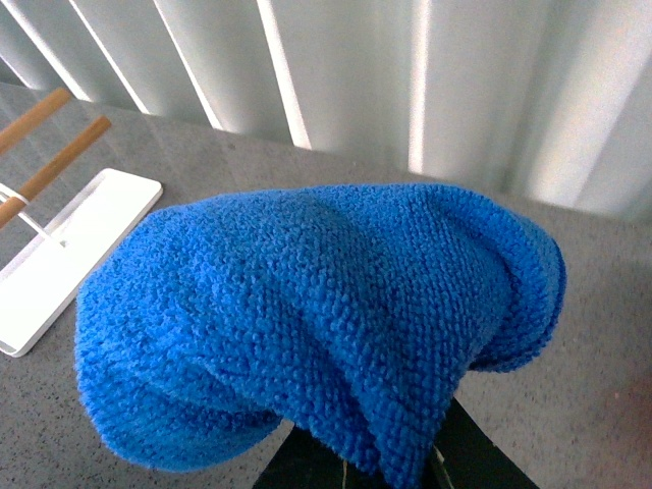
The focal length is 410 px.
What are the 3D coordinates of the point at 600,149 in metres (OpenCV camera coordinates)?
(0.242, -0.088, 0.355)

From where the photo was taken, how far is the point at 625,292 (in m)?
0.354

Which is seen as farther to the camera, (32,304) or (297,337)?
(32,304)

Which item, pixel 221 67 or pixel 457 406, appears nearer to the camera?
pixel 457 406

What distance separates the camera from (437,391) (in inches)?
2.58

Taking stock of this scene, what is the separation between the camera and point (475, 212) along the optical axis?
0.092 m

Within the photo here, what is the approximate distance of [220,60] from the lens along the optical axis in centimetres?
50.3

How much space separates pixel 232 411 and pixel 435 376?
37 mm

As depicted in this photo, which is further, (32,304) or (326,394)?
(32,304)

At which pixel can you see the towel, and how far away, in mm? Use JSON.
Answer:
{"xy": [315, 326], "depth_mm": 67}

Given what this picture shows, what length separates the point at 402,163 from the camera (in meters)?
0.500

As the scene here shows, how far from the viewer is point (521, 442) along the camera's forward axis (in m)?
0.299

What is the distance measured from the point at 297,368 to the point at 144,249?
4.3 cm

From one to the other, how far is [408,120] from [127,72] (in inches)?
16.26

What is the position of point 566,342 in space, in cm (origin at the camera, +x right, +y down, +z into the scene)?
(20.1, 7.8, 33.7)

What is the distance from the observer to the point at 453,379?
0.068 m

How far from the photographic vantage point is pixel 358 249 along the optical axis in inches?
3.14

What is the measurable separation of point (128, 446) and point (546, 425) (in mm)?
317
